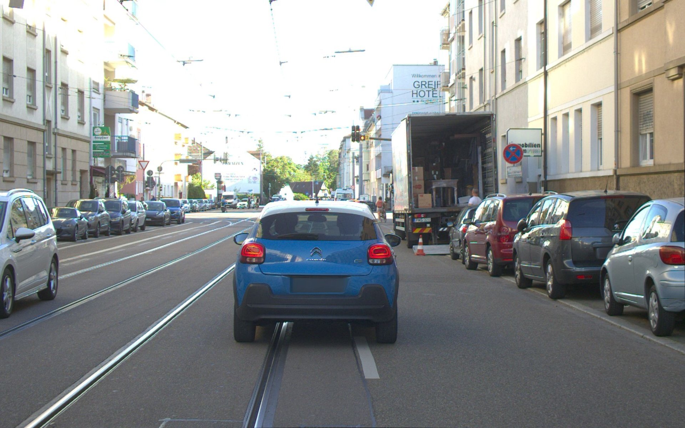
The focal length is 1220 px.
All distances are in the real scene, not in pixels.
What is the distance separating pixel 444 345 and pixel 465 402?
3439mm

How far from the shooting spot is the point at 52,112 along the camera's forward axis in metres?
56.0

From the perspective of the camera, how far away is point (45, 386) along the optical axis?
973cm

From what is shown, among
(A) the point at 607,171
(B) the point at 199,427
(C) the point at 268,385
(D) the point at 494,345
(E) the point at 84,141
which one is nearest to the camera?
(B) the point at 199,427

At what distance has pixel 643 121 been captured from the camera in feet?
93.5

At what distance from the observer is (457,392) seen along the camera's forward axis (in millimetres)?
9593

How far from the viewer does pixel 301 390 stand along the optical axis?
957 centimetres

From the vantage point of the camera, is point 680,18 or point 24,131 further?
point 24,131

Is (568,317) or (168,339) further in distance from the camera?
(568,317)

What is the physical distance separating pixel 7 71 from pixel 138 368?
3971 centimetres

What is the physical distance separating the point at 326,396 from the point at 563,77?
30.0m

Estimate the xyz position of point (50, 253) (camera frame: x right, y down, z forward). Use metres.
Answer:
(-4.04, 0.61, 17.06)

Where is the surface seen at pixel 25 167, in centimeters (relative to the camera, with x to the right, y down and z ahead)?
(-1318, -177, 5114)

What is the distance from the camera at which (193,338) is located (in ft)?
42.6

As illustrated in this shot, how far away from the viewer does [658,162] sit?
91.6ft

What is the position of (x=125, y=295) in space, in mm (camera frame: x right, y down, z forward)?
(-3267, 1293, 18588)

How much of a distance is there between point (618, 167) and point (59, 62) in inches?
1366

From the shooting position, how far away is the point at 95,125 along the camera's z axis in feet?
216

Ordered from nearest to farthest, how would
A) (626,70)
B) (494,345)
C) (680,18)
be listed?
(494,345) → (680,18) → (626,70)

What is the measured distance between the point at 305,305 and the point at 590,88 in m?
24.0

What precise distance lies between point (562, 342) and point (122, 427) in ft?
20.3

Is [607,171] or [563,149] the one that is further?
[563,149]

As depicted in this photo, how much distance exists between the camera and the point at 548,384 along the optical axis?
9999 mm
